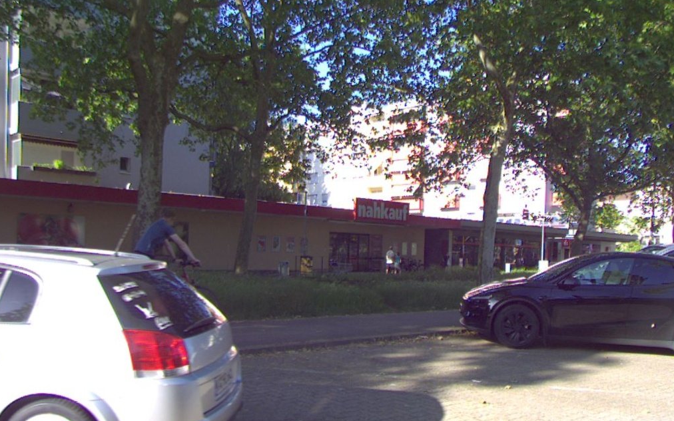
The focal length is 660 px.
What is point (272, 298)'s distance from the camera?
13.4m

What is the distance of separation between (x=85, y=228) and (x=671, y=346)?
82.7 ft

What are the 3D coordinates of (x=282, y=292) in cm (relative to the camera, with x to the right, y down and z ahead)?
(-112, 164, 1354)

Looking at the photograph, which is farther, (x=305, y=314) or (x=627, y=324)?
(x=305, y=314)

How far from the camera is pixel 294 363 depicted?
8.17m

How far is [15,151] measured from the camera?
98.3ft

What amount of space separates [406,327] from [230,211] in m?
25.1

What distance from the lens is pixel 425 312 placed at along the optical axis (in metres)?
13.8

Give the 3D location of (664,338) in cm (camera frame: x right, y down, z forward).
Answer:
(515, 195, 1054)

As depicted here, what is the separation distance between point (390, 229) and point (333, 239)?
254 inches

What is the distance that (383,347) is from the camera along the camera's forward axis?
9.83m

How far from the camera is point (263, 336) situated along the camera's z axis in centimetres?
958

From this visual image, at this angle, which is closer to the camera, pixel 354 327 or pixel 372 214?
pixel 354 327

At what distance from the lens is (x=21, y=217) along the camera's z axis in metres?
27.8

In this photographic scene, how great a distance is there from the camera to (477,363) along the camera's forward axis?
347 inches

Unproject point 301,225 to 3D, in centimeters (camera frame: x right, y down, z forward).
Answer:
(-213, 92, 3904)

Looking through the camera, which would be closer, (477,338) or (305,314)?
(477,338)

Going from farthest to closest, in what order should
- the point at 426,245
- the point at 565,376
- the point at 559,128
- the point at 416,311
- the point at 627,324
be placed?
1. the point at 426,245
2. the point at 559,128
3. the point at 416,311
4. the point at 627,324
5. the point at 565,376

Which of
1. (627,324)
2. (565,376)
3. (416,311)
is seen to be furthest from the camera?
(416,311)

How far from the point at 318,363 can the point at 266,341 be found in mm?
1164

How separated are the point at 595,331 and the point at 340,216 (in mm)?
28847

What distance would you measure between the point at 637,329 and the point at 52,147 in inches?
1108

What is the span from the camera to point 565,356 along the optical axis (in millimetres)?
9734
